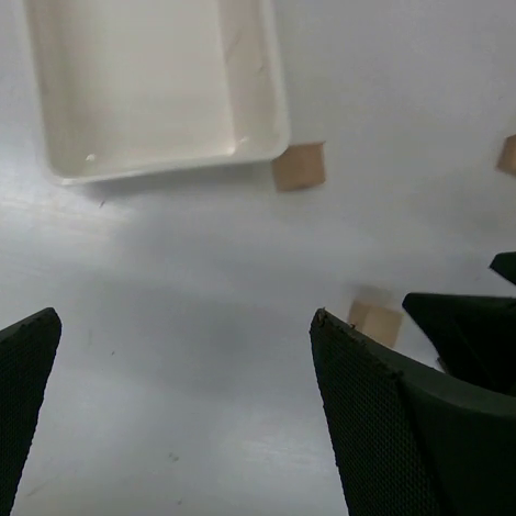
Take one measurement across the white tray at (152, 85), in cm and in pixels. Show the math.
Real span ≈ 13.7 cm
Edge pixels: (39, 92), (279, 63)
Span in the image = √((279 - 39)² + (92 - 63)²) = 242 px
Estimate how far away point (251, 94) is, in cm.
29.1
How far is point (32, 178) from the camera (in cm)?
31.9
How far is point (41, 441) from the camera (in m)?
0.334
